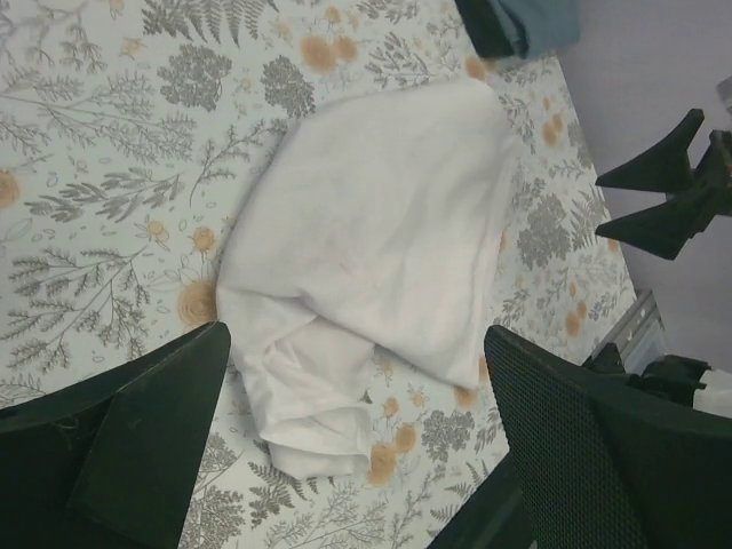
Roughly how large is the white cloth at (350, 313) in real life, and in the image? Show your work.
Real size ≈ 39.9 cm
Edge pixels: (324, 473), (387, 93)
Size in the image = √((387 - 324)² + (473 - 93)²) = 385 px
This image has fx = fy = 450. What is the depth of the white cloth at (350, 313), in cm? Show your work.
Depth = focal length · real size / size in the image = 450 · 39.9 / 385 = 46.6 cm
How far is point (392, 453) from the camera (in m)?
0.463
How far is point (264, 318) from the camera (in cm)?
37.6
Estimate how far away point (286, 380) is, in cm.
37.5
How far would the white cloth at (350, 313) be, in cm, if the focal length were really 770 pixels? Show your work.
Depth = focal length · real size / size in the image = 770 · 39.9 / 385 = 79.8 cm
